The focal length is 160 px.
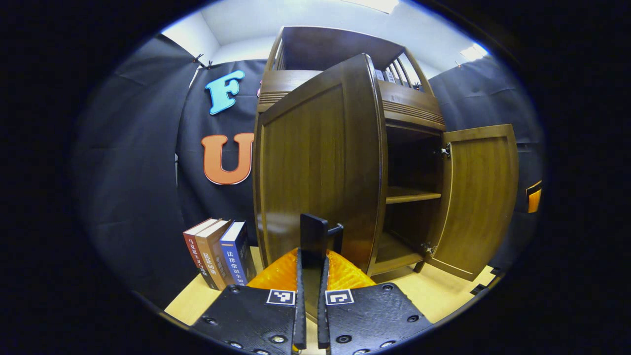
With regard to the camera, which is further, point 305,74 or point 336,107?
point 305,74

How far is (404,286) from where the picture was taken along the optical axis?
0.36 metres

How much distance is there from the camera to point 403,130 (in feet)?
1.23

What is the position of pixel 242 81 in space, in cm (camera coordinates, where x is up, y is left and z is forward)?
(68.3, 43.1, 71.8)

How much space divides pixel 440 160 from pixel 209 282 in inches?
33.83

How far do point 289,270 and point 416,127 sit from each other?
0.47 meters

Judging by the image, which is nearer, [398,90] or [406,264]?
[398,90]

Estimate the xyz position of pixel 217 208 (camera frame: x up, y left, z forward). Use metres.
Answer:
(-0.181, 0.524, 0.745)

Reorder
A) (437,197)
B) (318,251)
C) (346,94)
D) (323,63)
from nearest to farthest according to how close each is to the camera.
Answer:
(318,251), (346,94), (437,197), (323,63)

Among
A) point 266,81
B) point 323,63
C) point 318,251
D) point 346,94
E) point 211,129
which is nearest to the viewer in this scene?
point 318,251

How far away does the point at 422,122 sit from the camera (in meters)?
0.34

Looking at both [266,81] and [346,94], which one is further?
[266,81]

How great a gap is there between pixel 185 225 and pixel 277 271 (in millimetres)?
898

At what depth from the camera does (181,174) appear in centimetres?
66.4

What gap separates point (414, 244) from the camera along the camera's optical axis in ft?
1.62

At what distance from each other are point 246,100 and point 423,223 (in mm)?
1093

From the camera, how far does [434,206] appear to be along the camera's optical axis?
0.41m

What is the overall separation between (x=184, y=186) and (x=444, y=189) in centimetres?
118.2

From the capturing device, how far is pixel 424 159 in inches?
18.71

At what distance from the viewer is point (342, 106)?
0.14m

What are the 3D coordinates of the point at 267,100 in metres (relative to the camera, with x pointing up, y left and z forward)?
(0.205, 0.104, 0.309)

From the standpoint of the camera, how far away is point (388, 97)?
1.099 ft

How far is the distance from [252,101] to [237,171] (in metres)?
0.46
